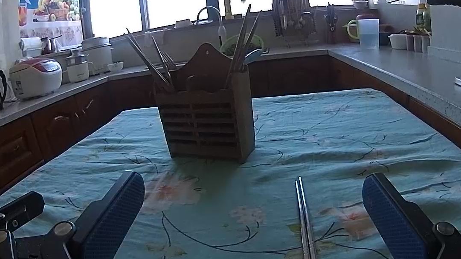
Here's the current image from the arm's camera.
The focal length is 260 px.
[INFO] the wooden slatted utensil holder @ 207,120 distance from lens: 35.3 cm.
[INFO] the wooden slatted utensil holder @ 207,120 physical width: 13.9 cm.
